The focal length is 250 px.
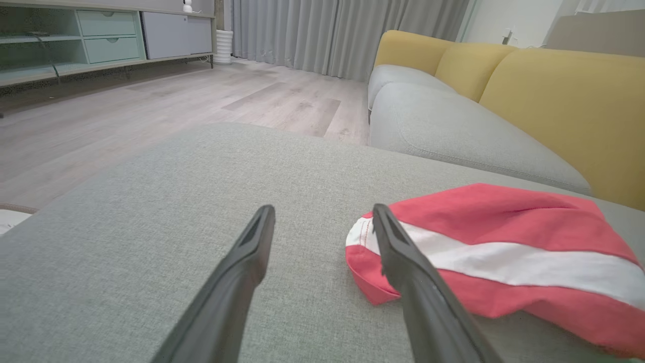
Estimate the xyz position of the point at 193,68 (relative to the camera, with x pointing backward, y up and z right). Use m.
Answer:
(-2.492, 1.273, -1.324)

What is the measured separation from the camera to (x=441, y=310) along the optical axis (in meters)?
0.061

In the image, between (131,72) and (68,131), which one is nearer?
(68,131)

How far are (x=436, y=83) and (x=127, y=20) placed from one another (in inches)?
83.01

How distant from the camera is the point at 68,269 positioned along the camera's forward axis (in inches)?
7.35

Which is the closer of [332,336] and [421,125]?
[332,336]

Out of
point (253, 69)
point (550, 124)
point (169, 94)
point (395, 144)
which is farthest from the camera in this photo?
point (253, 69)

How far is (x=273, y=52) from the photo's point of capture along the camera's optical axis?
11.262 feet

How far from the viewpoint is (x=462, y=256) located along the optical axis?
204 millimetres

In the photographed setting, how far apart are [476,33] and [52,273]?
3.309 meters

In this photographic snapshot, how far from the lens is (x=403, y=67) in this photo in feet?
7.680

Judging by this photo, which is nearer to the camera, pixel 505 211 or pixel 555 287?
pixel 555 287

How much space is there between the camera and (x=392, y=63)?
2.538 m

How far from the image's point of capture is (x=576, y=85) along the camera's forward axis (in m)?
0.793

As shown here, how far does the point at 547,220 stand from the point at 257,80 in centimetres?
267.1

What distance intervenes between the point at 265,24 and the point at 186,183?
12.425 ft

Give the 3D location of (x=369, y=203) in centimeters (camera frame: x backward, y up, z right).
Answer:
(-29.5, -1.3, 5.6)

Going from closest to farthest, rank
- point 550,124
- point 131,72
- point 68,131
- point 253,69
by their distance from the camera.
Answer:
point 550,124 < point 68,131 < point 131,72 < point 253,69

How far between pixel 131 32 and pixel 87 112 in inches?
29.33

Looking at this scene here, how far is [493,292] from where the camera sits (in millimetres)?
187

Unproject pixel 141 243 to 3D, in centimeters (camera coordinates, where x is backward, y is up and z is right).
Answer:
(-21.3, -4.5, -15.9)

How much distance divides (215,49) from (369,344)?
122.97 inches

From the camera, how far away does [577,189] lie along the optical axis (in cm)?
60.1
